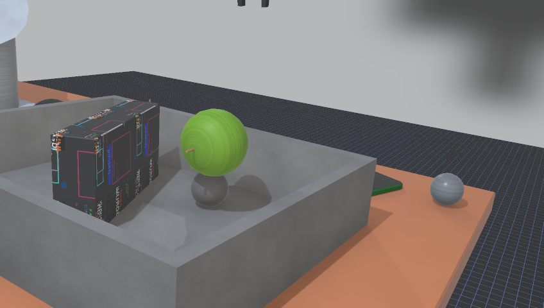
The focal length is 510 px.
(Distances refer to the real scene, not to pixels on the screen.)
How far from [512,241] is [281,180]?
7.375 feet

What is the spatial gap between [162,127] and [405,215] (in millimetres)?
327

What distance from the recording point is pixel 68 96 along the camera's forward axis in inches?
41.47

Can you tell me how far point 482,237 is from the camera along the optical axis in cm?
248.4

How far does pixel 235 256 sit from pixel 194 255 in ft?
0.13

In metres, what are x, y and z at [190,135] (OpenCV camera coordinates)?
(-0.080, -0.018, 0.500)

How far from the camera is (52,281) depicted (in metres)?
0.36

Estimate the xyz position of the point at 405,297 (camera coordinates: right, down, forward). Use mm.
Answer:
(109, 117, 417)

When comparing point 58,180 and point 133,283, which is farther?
point 58,180

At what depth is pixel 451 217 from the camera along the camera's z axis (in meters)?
0.59

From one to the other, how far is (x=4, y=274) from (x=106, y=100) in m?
0.35

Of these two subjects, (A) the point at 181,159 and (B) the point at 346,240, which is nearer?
(B) the point at 346,240

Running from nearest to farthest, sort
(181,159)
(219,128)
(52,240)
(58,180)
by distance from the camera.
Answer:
1. (52,240)
2. (58,180)
3. (219,128)
4. (181,159)

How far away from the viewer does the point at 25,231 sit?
36.4 cm

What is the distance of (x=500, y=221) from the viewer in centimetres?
271.2

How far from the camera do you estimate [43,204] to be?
35.1cm

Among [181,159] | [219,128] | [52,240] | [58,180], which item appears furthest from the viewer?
[181,159]

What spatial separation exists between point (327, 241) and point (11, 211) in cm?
26.0

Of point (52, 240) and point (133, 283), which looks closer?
point (133, 283)

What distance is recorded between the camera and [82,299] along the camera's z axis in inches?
13.44

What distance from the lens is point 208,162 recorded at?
0.50 meters

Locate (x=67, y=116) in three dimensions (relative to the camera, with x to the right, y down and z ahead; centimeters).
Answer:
(-26.4, -4.8, 65.5)

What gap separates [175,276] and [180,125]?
0.39m
